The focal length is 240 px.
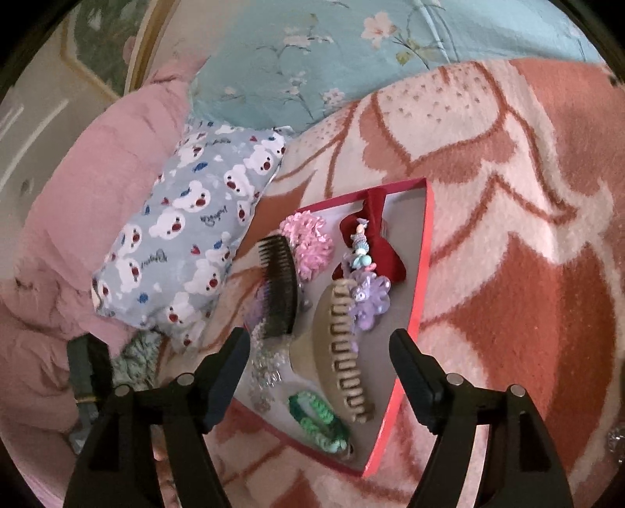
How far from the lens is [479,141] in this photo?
0.216 meters

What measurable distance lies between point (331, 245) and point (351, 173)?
129 millimetres

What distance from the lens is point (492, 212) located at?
184mm

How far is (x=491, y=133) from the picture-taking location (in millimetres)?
204

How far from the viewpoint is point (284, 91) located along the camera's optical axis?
401 mm

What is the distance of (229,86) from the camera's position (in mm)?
421

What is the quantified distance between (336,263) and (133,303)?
1.314 feet

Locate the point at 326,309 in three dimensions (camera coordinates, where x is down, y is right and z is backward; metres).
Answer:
(0.034, 0.008, -0.194)

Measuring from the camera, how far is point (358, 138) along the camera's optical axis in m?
0.360

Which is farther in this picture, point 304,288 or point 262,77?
point 262,77

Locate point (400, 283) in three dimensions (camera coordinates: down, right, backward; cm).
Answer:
(1.5, 7.8, -21.2)

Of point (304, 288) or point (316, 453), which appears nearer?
point (316, 453)

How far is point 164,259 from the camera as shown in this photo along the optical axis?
0.373 meters

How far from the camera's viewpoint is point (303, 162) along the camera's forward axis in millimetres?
451

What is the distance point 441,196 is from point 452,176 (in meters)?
0.032

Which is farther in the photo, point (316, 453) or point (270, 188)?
point (270, 188)

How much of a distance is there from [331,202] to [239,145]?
0.295 m

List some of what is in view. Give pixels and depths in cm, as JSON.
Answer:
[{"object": "bear-print pillow", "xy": [188, 250], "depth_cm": 39.3}, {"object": "green crocheted clip", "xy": [316, 422], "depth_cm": 18.4}, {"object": "pink scrunchie", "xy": [309, 242], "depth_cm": 29.6}, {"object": "dark comb", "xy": [279, 285], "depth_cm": 28.0}, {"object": "red-rimmed tray", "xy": [424, 250], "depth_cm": 19.2}, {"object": "red velvet bow", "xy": [375, 250], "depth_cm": 22.2}]
